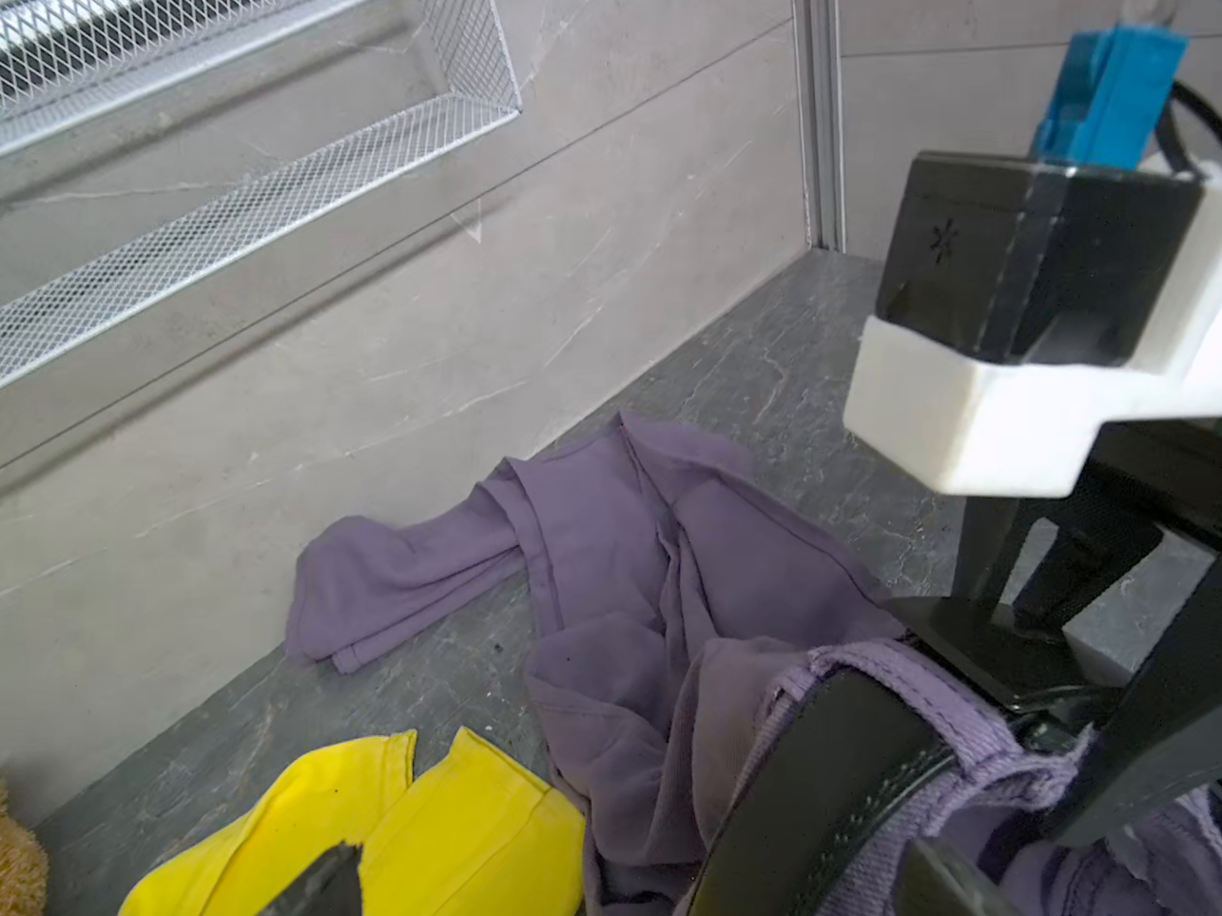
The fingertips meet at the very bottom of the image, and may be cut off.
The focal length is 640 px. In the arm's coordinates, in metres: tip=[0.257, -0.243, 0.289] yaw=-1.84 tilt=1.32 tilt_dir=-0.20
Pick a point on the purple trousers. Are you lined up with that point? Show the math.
Purple trousers: pixel (609, 574)
Where the gripper would land, going straight down: below the image
Error right in the image ≈ -0.091 m
Error up in the image ≈ 0.329 m
Image right, in the arm's axes = (cos(yaw), sin(yaw)) = (cos(-1.84), sin(-1.84)) = (-0.266, -0.964)
Image up, in the arm's axes = (-sin(yaw), cos(yaw)) = (0.964, -0.266)
Move = error right · image right + error up · image up = -0.091 · (-0.266, -0.964) + 0.329 · (0.964, -0.266) = (0.341, 0.000) m
Target = tip + move = (0.257, -0.243) + (0.341, 0.000) = (0.598, -0.243) m
Distance to move = √(0.341² + 0.000²) = 0.341 m
Lined up (within 0.02 m)? 0.341 ≥ 0.02, so no
